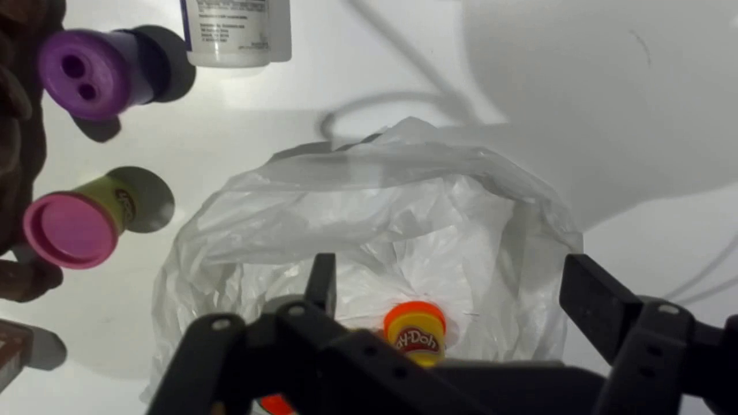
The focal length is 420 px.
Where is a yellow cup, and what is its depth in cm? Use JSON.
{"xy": [415, 332], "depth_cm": 31.6}
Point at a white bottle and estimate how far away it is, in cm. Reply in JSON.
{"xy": [229, 31], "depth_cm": 22.5}
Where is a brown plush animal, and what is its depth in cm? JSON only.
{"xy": [28, 147], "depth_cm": 28.6}
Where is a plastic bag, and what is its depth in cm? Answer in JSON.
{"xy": [276, 213], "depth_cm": 26.9}
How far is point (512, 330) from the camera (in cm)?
32.9
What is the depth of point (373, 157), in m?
0.27
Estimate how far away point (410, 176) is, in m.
0.26
